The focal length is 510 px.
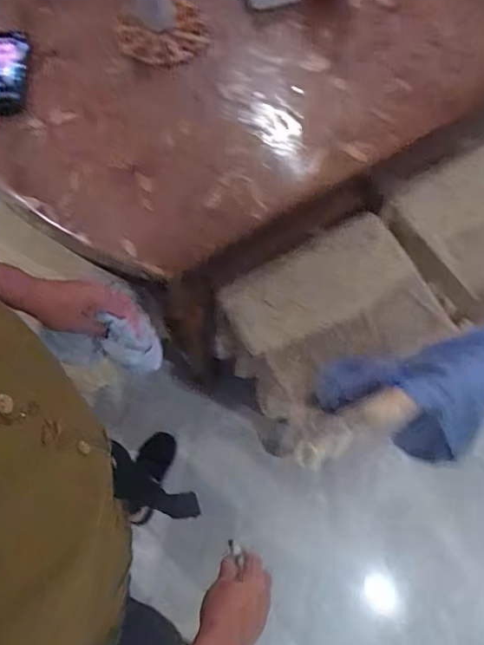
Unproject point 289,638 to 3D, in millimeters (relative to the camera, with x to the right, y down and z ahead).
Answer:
(117, 778, 1228)

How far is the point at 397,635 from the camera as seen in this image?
3.953 feet

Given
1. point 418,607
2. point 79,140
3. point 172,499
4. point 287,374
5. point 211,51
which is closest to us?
point 172,499

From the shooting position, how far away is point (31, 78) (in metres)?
0.866

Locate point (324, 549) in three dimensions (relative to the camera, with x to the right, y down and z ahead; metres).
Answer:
(0.218, 0.596, 1.312)

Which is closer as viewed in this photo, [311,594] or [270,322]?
[270,322]

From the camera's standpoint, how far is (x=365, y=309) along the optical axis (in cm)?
113.8

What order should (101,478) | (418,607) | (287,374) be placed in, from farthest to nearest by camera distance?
(418,607) → (287,374) → (101,478)

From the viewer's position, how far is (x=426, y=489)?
4.321 ft

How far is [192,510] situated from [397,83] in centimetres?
72.9

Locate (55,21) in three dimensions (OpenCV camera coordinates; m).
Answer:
(-0.337, -0.545, 0.936)

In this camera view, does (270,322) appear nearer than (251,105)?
No

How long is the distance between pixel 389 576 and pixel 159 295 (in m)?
0.980

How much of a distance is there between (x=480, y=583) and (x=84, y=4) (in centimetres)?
156.2

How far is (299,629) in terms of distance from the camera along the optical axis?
1.239 m

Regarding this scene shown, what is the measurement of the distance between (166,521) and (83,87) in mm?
1026

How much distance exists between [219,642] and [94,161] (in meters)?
0.683

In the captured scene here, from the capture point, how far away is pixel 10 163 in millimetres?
815

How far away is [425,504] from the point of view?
4.301 ft

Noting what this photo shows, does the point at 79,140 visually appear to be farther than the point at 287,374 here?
No

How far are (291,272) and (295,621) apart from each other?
2.839 feet

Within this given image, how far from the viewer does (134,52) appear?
899 mm

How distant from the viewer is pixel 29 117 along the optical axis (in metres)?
0.835
